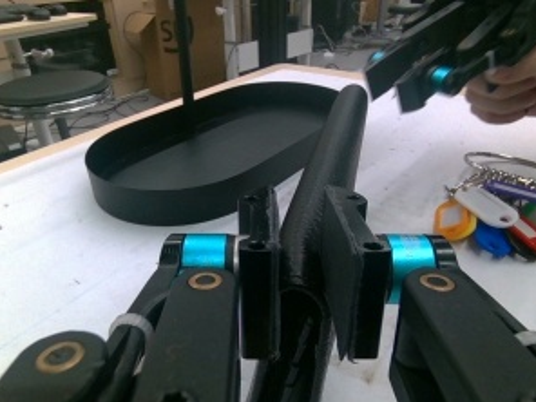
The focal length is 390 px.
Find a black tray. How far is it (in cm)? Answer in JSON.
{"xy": [174, 165], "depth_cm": 36.6}
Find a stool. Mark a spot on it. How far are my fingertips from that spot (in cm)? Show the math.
Where the fingertips would meet: pixel (297, 242), depth ≈ 11.4 cm
Stool: pixel (47, 95), depth ≈ 99.5 cm
Ahead = object depth - fingertip depth = 99.5 - 11.4 = 88.1 cm
Right of the fingertips ≈ -56.1 cm
Down from the fingertips ≈ -31.8 cm
Straight-line distance = √(ahead² + right² + down²) = √(88.1² + (-56.1)² + (-31.8)²) = 109.2 cm
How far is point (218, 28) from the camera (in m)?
2.561
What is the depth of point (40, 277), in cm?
24.2
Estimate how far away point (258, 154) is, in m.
0.382
